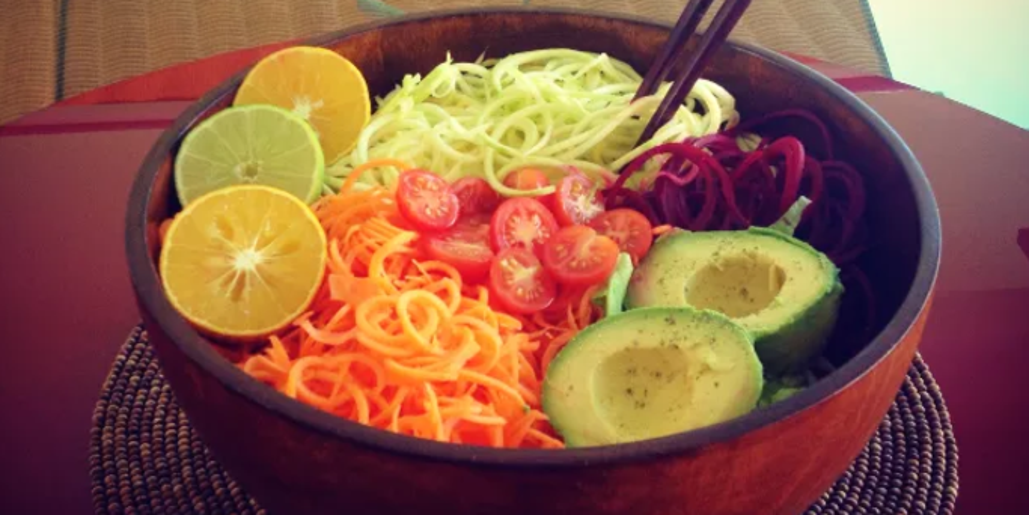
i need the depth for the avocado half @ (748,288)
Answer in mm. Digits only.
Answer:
591
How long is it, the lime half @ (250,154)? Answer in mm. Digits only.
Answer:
57
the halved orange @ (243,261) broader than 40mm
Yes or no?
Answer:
yes
